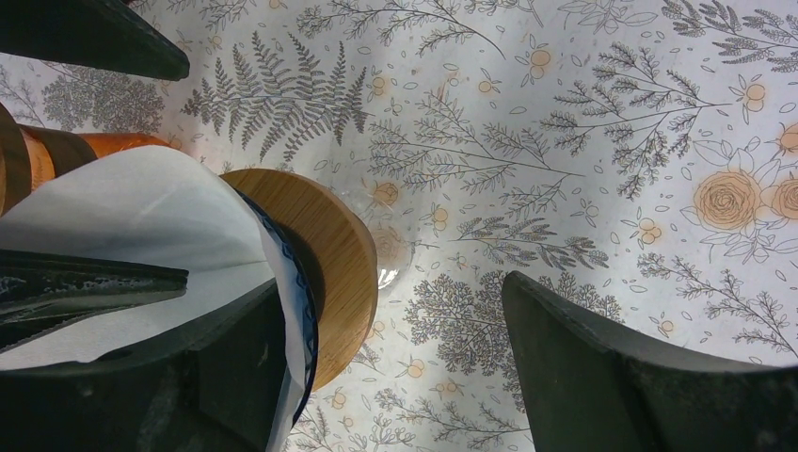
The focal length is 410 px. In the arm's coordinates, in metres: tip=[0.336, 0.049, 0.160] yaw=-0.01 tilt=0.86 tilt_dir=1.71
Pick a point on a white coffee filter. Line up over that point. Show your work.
White coffee filter: at (141, 212)
Spot straight below the gripper: (439, 248)
Gap right in the picture ≈ -0.066 m
Gap up in the picture ≈ 0.024 m
Picture right, in the arm's axes = (cos(yaw), sin(yaw)) = (cos(-0.01), sin(-0.01)) = (1.000, -0.010)
Picture up, in the arm's axes = (-sin(yaw), cos(yaw)) = (0.010, 1.000)
Move = gap right · picture right + gap up · picture up = -0.066 · (1.000, -0.010) + 0.024 · (0.010, 1.000) = (-0.066, 0.025) m
New position = tip + move = (0.336, 0.049) + (-0.066, 0.025) = (0.270, 0.074) m
Length of the move = √((-0.066)² + 0.025²) = 0.071 m
Already lined up (within 0.02 m)? 0.071 ≥ 0.02, so no
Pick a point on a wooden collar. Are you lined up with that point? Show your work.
Wooden collar: at (334, 272)
Spot straight below the gripper: (439, 248)
Gap right in the picture ≈ -0.029 m
Gap up in the picture ≈ 0.001 m
Picture right, in the arm's axes = (cos(yaw), sin(yaw)) = (cos(-0.01), sin(-0.01)) = (1.000, -0.010)
Picture up, in the arm's axes = (-sin(yaw), cos(yaw)) = (0.010, 1.000)
Move = gap right · picture right + gap up · picture up = -0.029 · (1.000, -0.010) + 0.001 · (0.010, 1.000) = (-0.029, 0.001) m
New position = tip + move = (0.336, 0.049) + (-0.029, 0.001) = (0.307, 0.050) m
Length of the move = √((-0.029)² + 0.001²) = 0.029 m
Lined up (within 0.02 m)? 0.029 ≥ 0.02, so no
